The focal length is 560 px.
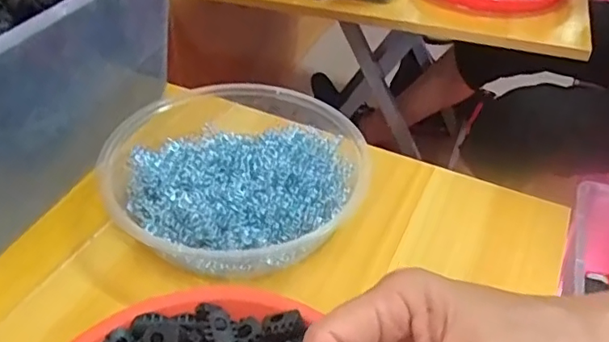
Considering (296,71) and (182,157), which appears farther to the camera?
(296,71)

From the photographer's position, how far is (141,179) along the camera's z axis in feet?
1.263

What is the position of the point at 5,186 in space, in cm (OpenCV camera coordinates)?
(-19.5, 1.0, 36.4)

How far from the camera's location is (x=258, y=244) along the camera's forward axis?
36.8 cm

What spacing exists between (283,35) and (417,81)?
35.8cm

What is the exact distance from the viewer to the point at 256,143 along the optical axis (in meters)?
0.413

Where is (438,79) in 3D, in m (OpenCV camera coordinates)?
(0.299, -0.205, 1.249)

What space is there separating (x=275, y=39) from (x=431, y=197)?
1.014 meters

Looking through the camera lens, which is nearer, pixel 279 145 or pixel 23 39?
pixel 23 39

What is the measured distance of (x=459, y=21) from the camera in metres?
0.761

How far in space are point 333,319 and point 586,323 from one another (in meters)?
0.099

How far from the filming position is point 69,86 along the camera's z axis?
39.9cm

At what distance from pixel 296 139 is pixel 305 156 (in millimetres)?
16

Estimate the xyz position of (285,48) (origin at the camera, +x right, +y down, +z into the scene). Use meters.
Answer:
(-0.048, -0.312, 1.425)

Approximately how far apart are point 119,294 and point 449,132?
114.0 centimetres

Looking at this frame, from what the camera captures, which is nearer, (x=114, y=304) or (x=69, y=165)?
(x=114, y=304)

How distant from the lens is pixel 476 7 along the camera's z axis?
2.484ft

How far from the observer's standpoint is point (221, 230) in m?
0.366

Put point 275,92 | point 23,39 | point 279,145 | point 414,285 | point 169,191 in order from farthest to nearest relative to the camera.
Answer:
point 275,92 → point 279,145 → point 169,191 → point 23,39 → point 414,285

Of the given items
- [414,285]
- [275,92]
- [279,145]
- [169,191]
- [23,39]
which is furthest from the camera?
[275,92]

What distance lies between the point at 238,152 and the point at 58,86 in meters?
0.132

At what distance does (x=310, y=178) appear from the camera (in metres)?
0.400

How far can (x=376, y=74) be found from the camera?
3.245 ft
